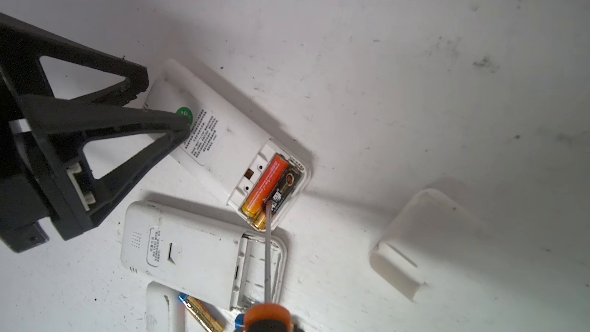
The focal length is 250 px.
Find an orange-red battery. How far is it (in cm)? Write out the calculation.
Pixel: (279, 164)
Edge pixels: (247, 215), (282, 158)
Size in the image = sqrt((282 - 247)^2 + (215 - 158)^2) = 67 px
Actual size: about 4.2 cm
Depth = focal length * actual size / size in the image = 250 * 4.2 / 67 = 15.7 cm
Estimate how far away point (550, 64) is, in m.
0.124
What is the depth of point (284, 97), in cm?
16.7
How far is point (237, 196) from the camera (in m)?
0.164
